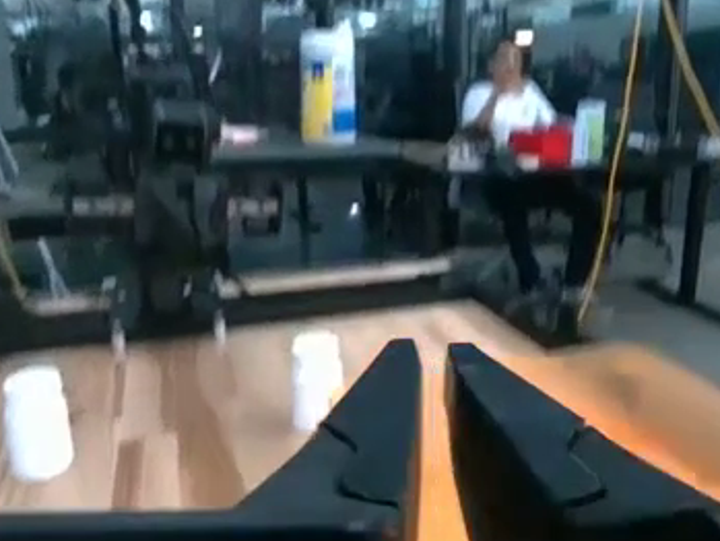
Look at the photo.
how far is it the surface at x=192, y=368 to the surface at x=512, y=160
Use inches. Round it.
85
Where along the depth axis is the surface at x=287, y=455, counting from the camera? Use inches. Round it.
20
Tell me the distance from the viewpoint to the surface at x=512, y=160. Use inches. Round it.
103
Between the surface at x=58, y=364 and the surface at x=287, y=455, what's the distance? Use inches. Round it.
12
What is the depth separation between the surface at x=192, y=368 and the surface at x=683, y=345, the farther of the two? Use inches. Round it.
89
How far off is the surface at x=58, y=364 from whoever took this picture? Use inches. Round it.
27
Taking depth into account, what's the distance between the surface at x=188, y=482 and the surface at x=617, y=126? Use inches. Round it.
106
